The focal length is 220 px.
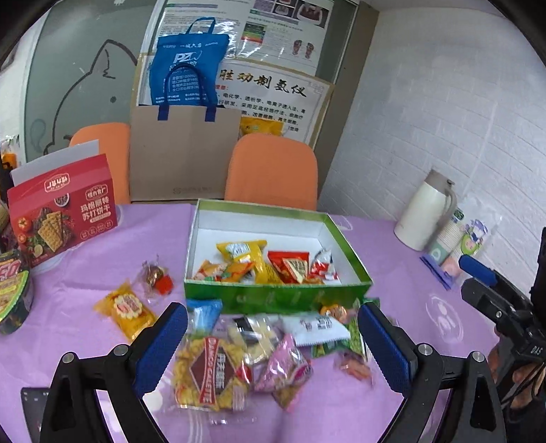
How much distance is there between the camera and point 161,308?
253 mm

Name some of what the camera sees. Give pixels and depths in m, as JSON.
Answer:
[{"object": "yellow cracker packet", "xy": [208, 372], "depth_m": 0.176}, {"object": "green box", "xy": [282, 298], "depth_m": 0.275}]

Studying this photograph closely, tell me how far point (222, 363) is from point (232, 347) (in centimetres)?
2.4

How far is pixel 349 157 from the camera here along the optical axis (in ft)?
3.458

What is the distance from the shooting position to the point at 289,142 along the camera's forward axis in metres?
0.787

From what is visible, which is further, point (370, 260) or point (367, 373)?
point (370, 260)

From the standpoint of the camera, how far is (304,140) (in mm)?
1120

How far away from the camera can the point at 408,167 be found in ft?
2.316

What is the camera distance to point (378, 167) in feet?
2.827

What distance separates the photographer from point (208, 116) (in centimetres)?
70.8

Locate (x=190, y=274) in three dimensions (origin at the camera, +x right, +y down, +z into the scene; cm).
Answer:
(-11.8, 7.4, 28.9)

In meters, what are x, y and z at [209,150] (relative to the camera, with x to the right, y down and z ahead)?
(-0.238, -0.272, 0.772)

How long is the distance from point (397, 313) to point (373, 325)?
34.8cm

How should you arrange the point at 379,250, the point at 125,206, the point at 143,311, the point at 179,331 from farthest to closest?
1. the point at 379,250
2. the point at 125,206
3. the point at 143,311
4. the point at 179,331

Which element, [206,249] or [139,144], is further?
[139,144]

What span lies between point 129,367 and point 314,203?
34.02 inches

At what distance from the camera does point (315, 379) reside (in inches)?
8.55

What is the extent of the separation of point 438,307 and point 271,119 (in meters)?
1.027
